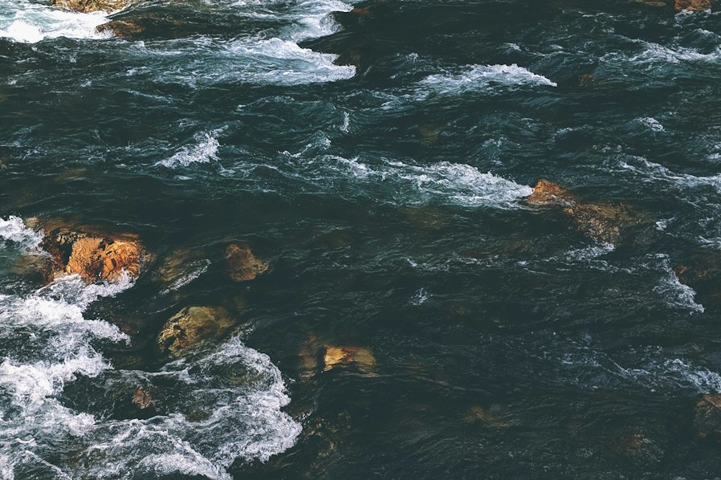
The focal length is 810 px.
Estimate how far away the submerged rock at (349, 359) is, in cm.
598.8
